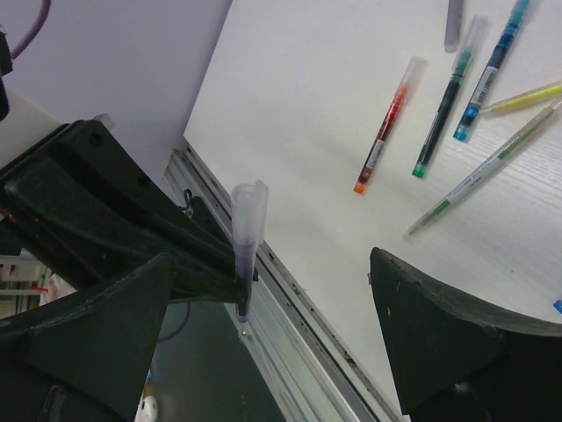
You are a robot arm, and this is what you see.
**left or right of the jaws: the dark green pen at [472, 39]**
Right

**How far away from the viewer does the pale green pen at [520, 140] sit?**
9.9 inches

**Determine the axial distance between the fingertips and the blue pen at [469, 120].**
6.1 inches

